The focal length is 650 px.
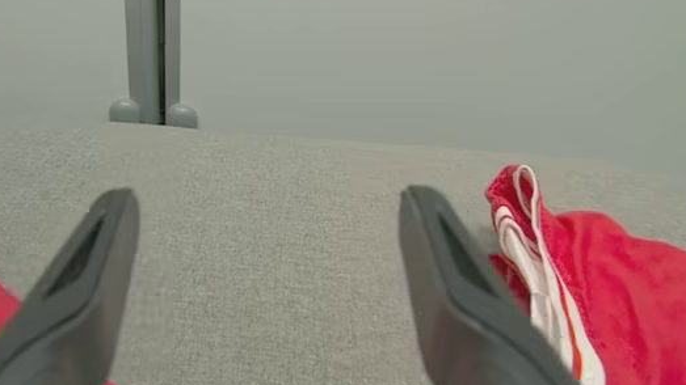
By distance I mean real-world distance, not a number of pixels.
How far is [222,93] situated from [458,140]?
306 millimetres

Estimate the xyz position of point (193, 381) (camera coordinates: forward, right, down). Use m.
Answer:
(0.247, -0.058, 0.073)

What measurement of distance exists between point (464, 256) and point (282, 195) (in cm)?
29.8

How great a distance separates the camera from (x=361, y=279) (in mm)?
319

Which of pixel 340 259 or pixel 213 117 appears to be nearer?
pixel 340 259

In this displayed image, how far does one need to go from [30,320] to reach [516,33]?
0.768 metres

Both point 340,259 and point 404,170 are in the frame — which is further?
point 404,170

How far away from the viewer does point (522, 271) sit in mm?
302

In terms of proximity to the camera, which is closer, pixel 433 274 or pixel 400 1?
pixel 433 274

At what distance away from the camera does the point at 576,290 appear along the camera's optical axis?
0.301 metres

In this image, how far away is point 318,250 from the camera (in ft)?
1.102

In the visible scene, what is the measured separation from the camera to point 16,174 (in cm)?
35.8

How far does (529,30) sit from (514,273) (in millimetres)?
530

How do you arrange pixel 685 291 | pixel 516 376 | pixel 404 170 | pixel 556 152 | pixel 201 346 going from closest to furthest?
pixel 516 376 < pixel 201 346 < pixel 685 291 < pixel 404 170 < pixel 556 152

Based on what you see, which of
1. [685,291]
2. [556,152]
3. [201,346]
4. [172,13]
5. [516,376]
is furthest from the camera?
[556,152]

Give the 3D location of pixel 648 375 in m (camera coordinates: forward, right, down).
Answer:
(0.254, 0.109, 0.066)

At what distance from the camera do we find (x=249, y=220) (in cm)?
35.2

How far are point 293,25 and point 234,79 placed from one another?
0.330ft

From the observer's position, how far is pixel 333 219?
0.366 meters

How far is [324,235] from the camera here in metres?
0.349

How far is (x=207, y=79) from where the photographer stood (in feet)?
2.573

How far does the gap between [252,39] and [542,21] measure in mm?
338

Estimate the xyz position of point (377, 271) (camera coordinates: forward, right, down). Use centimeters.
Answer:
(32.7, 1.6, 3.9)
